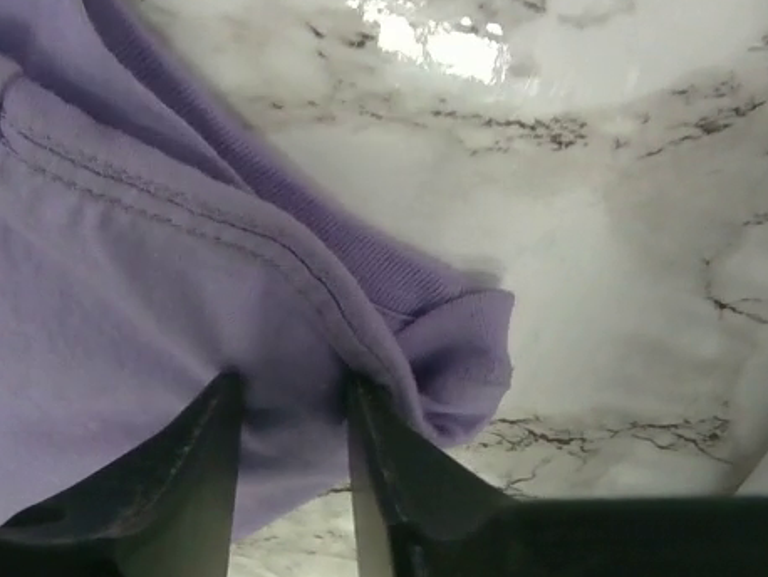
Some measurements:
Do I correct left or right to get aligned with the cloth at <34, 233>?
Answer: Easy: left.
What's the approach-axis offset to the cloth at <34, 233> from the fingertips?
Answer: Around 1.4 cm to go.
